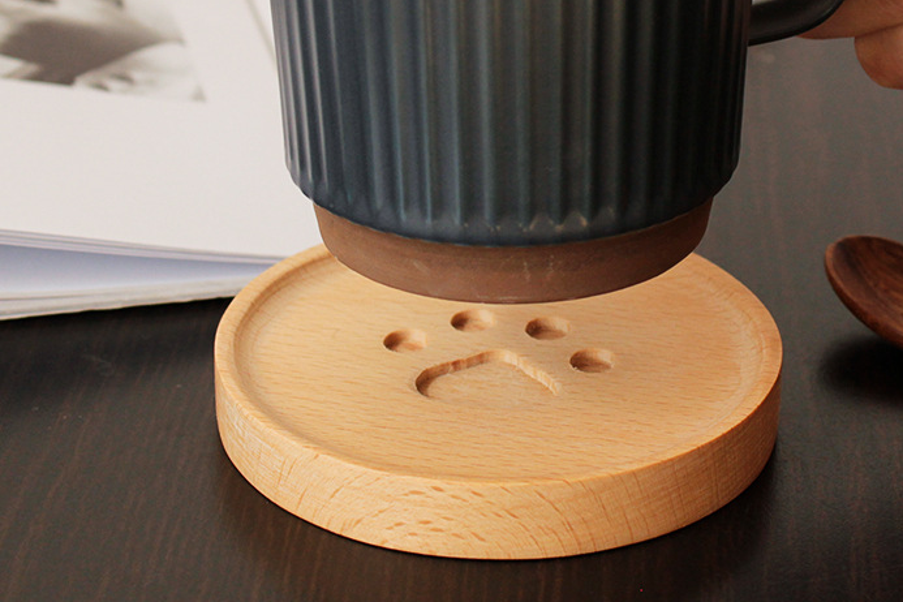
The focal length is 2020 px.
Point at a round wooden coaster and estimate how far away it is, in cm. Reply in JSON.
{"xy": [497, 407], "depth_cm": 35.9}
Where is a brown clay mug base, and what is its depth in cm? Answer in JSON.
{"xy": [515, 262], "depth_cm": 32.4}
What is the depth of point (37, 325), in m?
0.400
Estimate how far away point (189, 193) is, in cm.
43.4
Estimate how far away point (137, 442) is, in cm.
36.4
